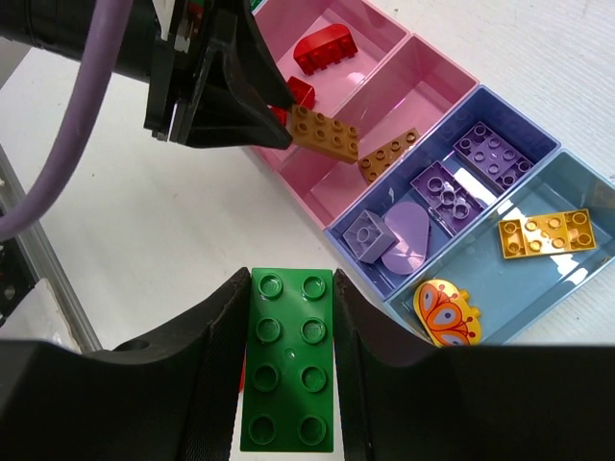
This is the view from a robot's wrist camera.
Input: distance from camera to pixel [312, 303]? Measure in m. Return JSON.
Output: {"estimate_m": 0.140}
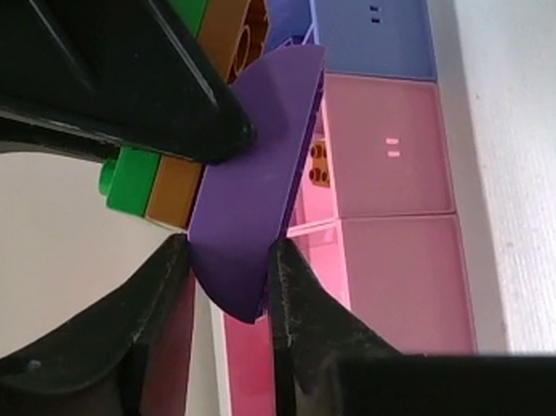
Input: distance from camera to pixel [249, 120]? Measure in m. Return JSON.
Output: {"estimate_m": 0.135}
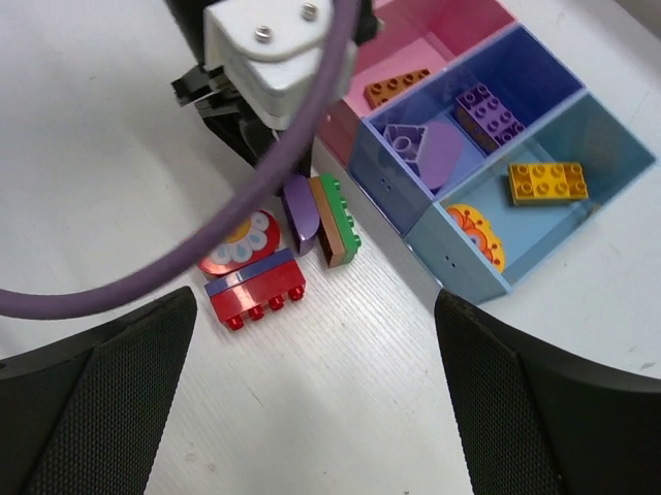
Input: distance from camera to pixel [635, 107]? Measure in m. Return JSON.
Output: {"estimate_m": 0.395}
